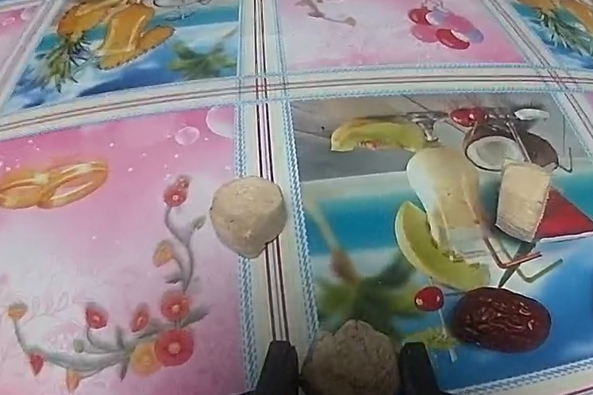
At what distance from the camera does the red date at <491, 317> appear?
130 mm

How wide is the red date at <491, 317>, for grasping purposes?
17 mm

